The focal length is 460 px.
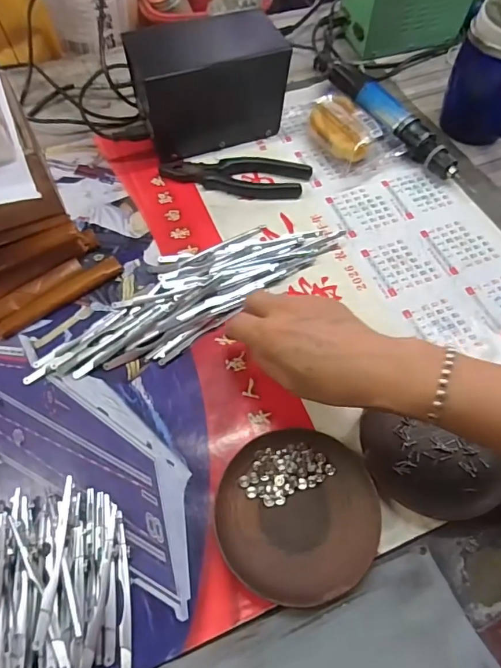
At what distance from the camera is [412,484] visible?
1.118 ft

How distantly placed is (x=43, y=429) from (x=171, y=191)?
11.44 inches

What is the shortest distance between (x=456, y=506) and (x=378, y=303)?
0.19m

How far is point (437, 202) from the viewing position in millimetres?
510

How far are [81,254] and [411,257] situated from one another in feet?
1.10

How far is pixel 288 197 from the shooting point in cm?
51.8

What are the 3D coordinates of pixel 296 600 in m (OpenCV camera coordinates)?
(0.030, 0.174, 0.297)

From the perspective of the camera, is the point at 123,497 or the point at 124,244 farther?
the point at 124,244

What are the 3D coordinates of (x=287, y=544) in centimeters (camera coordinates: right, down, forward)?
(2.6, 14.8, 32.1)

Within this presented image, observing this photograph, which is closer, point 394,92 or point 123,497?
point 123,497

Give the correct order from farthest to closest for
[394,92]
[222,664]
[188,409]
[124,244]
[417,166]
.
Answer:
[394,92] → [417,166] → [124,244] → [188,409] → [222,664]

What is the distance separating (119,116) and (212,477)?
472 mm

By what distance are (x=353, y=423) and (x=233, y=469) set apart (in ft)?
0.35

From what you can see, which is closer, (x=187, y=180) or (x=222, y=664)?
(x=222, y=664)

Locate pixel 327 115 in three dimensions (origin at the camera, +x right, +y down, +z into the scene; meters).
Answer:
(0.090, -0.253, 0.526)

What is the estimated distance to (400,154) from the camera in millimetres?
531

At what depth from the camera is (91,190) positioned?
52.3 cm

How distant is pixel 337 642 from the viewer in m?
0.29

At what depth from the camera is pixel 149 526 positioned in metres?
0.34

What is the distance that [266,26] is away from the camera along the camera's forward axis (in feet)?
1.65

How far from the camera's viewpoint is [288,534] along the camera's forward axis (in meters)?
0.33

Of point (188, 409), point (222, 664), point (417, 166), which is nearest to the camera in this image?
point (222, 664)

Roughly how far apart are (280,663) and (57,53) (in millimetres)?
783
